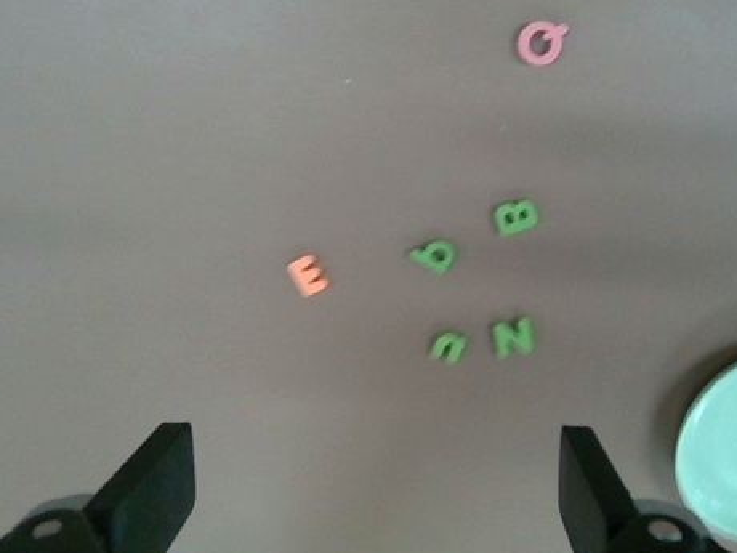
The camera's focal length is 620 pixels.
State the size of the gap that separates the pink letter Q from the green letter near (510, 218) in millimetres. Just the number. 106
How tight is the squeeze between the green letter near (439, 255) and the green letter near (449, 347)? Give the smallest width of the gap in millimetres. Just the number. 56
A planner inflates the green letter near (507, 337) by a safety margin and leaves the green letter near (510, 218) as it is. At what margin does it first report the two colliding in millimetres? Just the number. 74
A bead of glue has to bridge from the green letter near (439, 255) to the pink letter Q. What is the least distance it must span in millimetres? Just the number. 153
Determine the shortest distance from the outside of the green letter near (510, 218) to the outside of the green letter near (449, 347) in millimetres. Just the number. 92
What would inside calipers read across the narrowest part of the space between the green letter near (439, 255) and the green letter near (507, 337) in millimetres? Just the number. 68
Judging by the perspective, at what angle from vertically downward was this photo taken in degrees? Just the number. 20
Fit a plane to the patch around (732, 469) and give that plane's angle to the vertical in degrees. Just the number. 88
